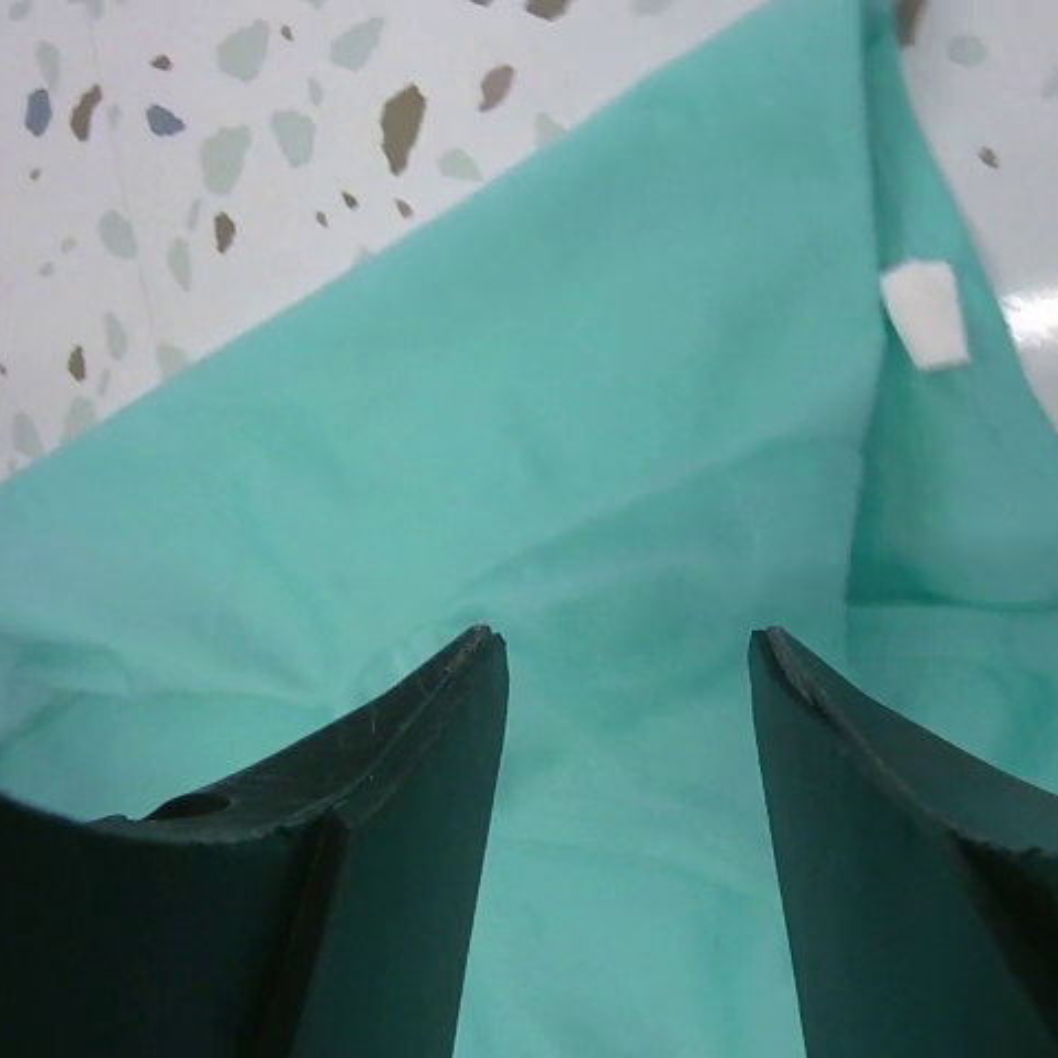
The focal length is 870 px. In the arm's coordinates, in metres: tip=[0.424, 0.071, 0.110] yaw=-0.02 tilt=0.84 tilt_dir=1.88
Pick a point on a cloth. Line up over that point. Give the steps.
Cloth: at (618, 419)
Spot straight below the gripper: (748, 574)
Error right in the picture ≈ -0.038 m
Error up in the picture ≈ 0.042 m
Picture right, in the arm's axes = (cos(yaw), sin(yaw)) = (cos(-0.02), sin(-0.02)) = (1.000, -0.020)
Picture up, in the arm's axes = (-sin(yaw), cos(yaw)) = (0.020, 1.000)
Move = error right × picture right + error up × picture up = -0.038 × (1.000, -0.020) + 0.042 × (0.020, 1.000) = (-0.037, 0.043) m
New position = tip + move = (0.424, 0.071) + (-0.037, 0.043) = (0.387, 0.114) m
Length of the move = √((-0.037)² + 0.043²) = 0.057 m
Already lined up (within 0.02 m)? 0.057 ≥ 0.02, so no
